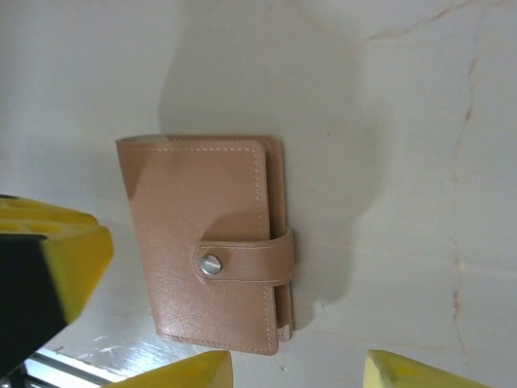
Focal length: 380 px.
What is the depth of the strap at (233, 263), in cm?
17.9
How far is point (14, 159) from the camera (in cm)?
22.6
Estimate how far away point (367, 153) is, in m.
0.150
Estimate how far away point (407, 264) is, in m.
0.161
